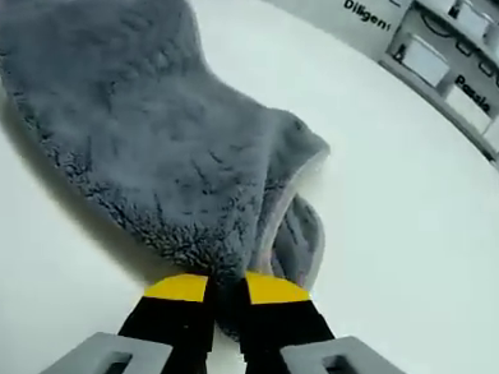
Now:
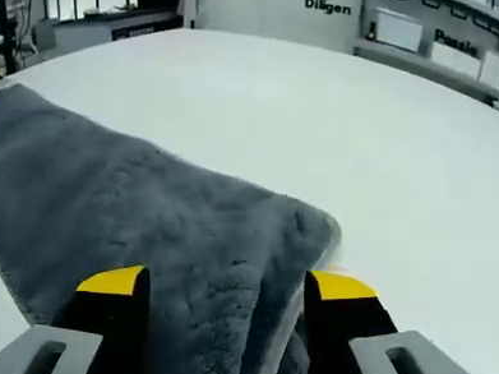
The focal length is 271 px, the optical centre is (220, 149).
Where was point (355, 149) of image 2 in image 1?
[397, 159]
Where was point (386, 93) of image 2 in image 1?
[415, 117]
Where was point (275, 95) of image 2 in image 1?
[329, 82]
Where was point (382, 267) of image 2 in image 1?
[419, 269]
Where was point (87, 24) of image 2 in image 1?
out of view
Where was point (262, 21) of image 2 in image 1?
[297, 4]
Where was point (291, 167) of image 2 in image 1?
[353, 157]
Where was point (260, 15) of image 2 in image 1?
out of view
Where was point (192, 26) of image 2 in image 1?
out of view
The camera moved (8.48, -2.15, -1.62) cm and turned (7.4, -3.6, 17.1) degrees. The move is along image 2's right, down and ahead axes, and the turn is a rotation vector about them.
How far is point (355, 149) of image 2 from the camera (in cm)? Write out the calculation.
In image 1: (397, 159)
Lens distortion: too large to triangulate
Depth by eye: about 29.9 cm
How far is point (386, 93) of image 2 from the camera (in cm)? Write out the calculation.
In image 1: (415, 117)
Lens distortion: too large to triangulate
Depth by eye: about 50.5 cm
